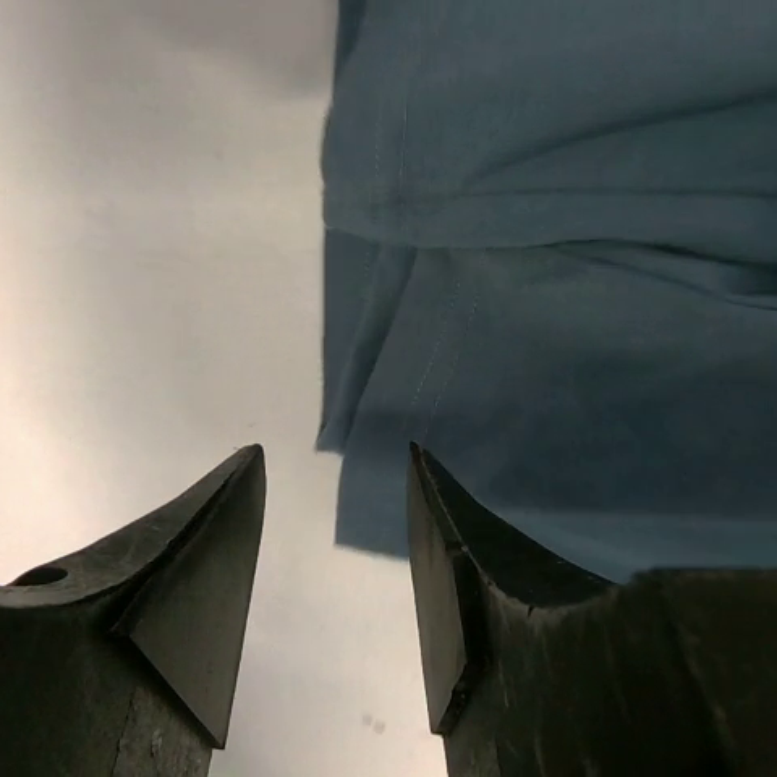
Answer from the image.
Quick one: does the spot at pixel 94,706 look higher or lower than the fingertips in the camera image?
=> lower
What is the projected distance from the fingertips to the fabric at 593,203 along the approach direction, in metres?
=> 0.042 metres
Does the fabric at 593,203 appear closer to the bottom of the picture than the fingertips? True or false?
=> false
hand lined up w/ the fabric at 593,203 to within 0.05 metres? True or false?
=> false
